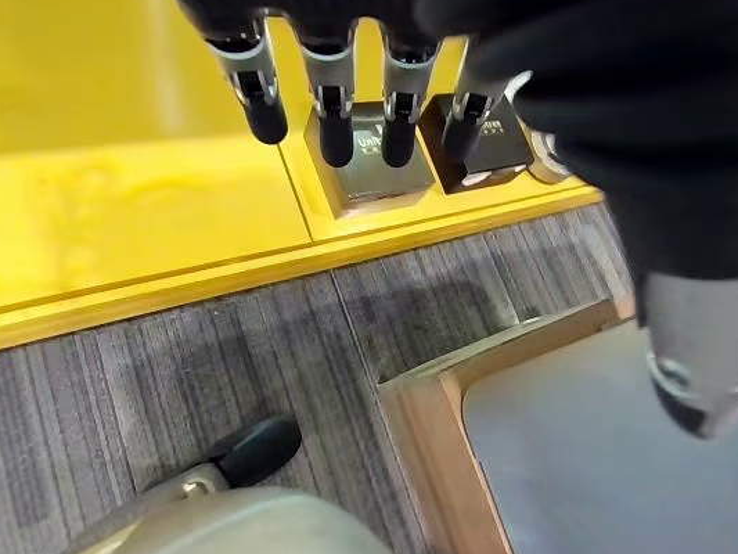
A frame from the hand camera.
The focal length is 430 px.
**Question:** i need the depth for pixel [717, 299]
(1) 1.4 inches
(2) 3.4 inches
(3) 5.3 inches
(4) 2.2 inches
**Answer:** (2)

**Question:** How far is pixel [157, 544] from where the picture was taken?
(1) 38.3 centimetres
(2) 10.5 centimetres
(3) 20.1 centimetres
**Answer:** (3)

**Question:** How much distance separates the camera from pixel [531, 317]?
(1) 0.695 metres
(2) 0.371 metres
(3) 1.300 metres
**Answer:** (1)

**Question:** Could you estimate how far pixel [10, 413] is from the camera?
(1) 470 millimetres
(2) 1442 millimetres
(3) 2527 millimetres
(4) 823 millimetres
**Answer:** (1)

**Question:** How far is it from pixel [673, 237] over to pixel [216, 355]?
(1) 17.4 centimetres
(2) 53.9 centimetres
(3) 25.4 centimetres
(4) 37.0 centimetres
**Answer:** (2)

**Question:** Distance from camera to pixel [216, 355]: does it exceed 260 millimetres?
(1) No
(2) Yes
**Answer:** (2)

